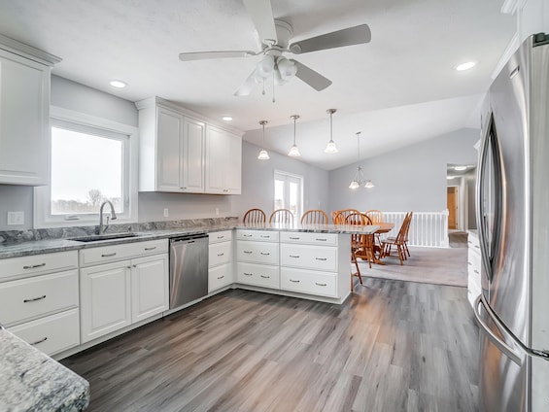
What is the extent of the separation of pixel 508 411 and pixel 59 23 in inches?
127

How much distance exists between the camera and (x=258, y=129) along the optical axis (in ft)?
17.0

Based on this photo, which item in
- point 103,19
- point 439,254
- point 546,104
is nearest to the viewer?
point 546,104

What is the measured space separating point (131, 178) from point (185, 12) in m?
2.02

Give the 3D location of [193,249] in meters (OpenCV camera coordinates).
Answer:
(-0.91, 0.49, 3.27)

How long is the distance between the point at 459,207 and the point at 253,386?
13.9 meters

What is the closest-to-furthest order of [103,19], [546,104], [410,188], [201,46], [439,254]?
[546,104] < [103,19] < [201,46] < [439,254] < [410,188]

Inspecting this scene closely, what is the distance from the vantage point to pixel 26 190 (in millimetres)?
2422

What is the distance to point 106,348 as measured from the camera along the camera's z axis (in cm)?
234

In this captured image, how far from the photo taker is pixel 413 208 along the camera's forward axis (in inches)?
363

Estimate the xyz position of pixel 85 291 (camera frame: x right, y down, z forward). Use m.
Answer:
(-1.49, 0.68, 2.26)

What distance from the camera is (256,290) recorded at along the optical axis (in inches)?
154

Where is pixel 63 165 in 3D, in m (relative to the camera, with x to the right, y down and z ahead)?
(-2.03, -0.39, 2.75)

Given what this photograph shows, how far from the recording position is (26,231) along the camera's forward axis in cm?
240

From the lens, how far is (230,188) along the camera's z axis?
4.43m

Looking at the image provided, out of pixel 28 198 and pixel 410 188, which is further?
pixel 410 188

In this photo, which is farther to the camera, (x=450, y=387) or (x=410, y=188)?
(x=410, y=188)

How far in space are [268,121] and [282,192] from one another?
118 inches

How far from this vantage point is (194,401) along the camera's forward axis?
1.73 meters

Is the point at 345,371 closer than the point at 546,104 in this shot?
No

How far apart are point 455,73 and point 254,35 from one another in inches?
78.1

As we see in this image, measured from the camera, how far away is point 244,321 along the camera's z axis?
9.55 ft

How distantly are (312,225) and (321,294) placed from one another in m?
0.97
